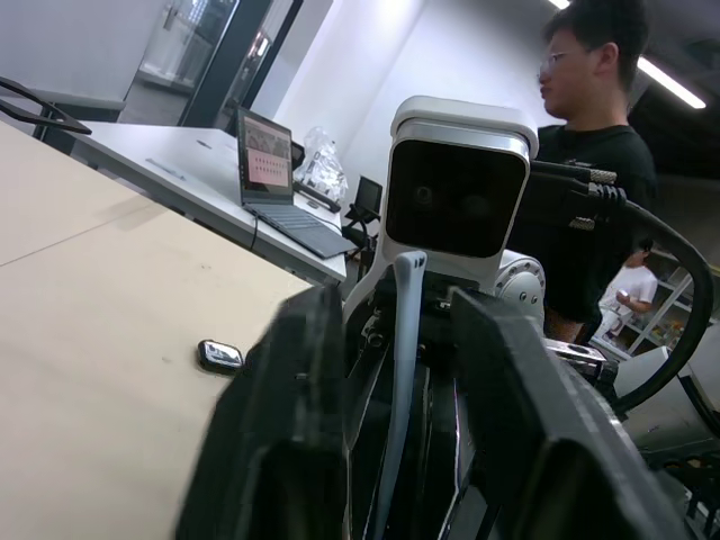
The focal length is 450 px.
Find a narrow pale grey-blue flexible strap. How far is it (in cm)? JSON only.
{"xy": [408, 263], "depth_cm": 8.6}
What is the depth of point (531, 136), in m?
0.14
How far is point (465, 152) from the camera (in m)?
0.13
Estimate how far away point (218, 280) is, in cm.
55.4
